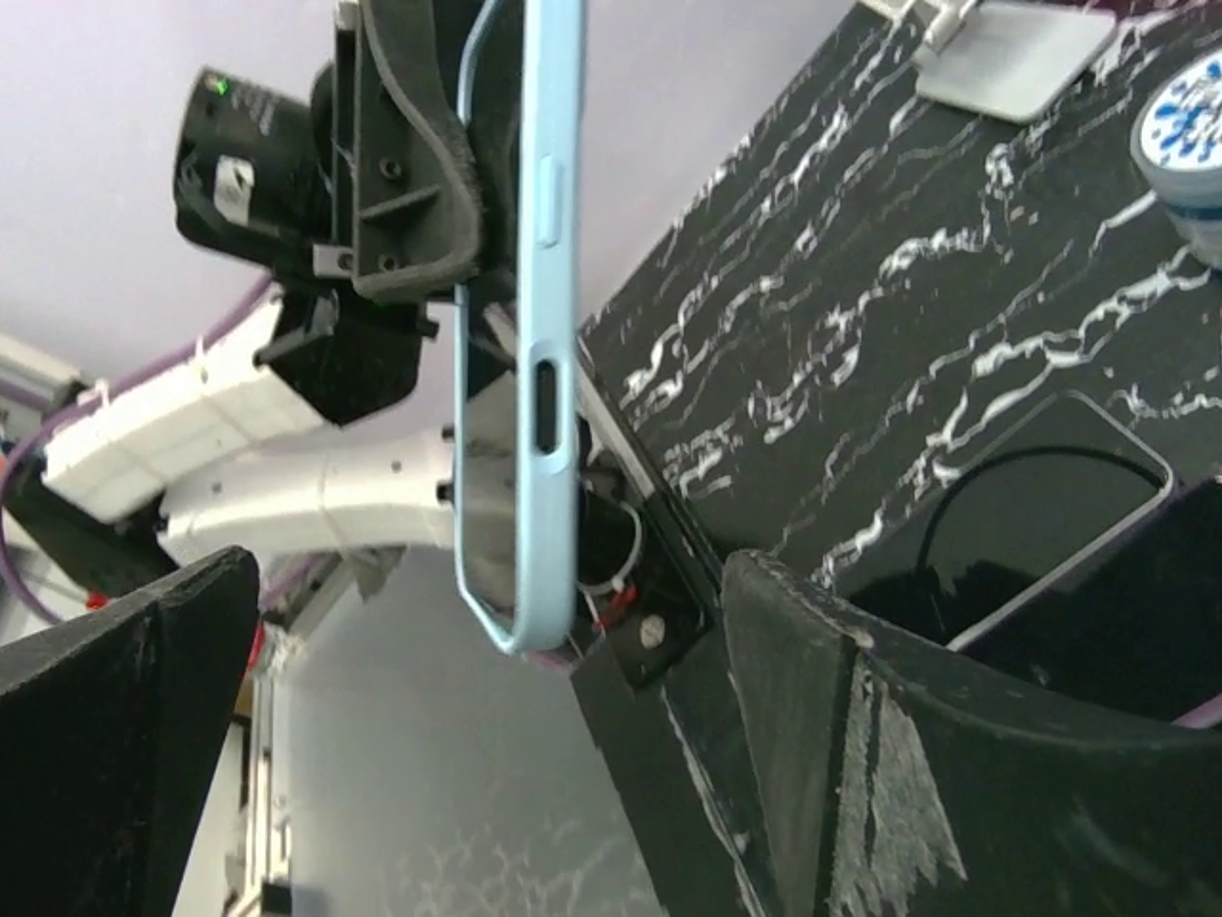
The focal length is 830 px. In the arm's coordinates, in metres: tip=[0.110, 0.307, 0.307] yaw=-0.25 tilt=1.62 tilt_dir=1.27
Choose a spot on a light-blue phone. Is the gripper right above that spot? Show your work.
Light-blue phone: at (531, 625)
Going straight down, the gripper lands at: (1142, 886)
Error right in the image ≈ -0.013 m
Error up in the image ≈ 0.002 m
Image right, in the arm's axes = (cos(yaw), sin(yaw)) = (cos(-0.25), sin(-0.25)) = (0.969, -0.247)
Image up, in the arm's axes = (-sin(yaw), cos(yaw)) = (0.247, 0.969)
Move = error right * image right + error up * image up = -0.013 * (0.969, -0.247) + 0.002 * (0.247, 0.969) = (-0.012, 0.005) m
Target = tip + move = (0.110, 0.307) + (-0.012, 0.005) = (0.098, 0.312) m
Length of the move = sqrt((-0.012)^2 + 0.005^2) = 0.013 m
Lined up (within 0.02 m)? 0.013 < 0.02, so yes
